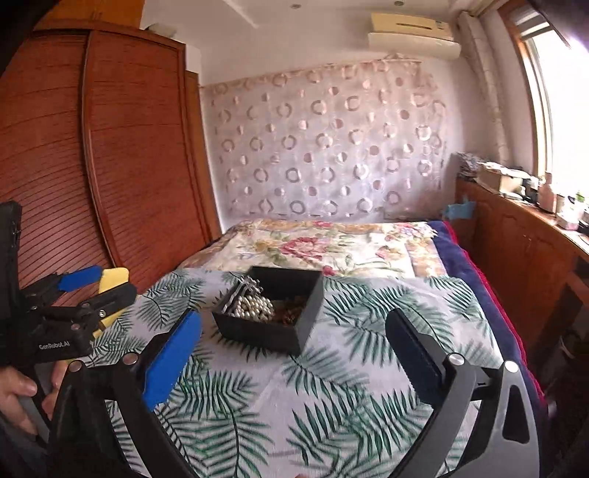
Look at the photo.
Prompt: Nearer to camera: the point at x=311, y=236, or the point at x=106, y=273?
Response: The point at x=106, y=273.

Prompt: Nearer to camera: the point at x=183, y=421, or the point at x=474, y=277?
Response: The point at x=183, y=421.

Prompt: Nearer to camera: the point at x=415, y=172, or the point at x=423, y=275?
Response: The point at x=423, y=275.

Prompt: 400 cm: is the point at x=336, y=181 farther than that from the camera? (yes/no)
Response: no

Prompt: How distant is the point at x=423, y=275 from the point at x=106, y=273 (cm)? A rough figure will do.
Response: That's roughly 118 cm.

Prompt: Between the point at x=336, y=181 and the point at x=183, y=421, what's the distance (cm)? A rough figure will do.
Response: I'd say 210 cm.

